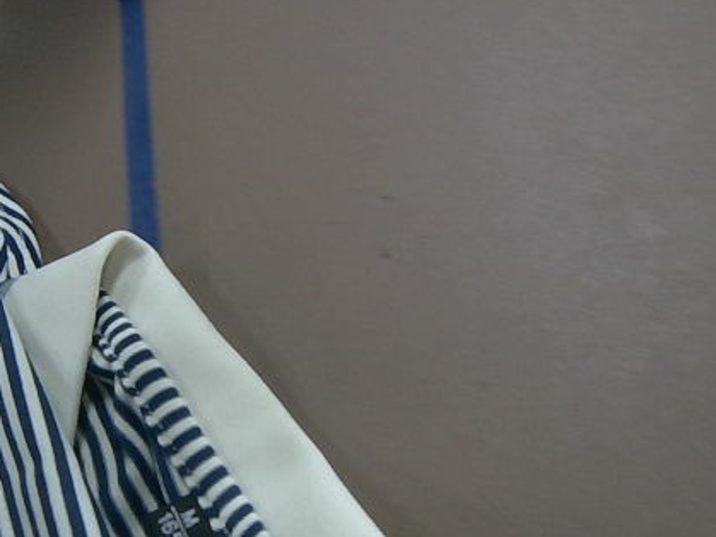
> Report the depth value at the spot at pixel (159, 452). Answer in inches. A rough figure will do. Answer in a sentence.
The camera is separated from the spot at pixel (159, 452) by 8 inches.
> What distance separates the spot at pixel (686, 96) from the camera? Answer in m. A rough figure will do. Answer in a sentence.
The estimated depth of the spot at pixel (686, 96) from the camera is 0.24 metres.
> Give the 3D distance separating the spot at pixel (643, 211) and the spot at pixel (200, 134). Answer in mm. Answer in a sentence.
A straight line from the spot at pixel (643, 211) to the spot at pixel (200, 134) would be 148 millimetres long.
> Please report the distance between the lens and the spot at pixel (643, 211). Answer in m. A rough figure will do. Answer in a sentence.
The spot at pixel (643, 211) has a depth from the camera of 0.23 metres.
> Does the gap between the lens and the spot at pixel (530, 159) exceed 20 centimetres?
yes
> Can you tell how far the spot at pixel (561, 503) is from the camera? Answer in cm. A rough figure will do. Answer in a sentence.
The spot at pixel (561, 503) sits 19 centimetres from the camera.
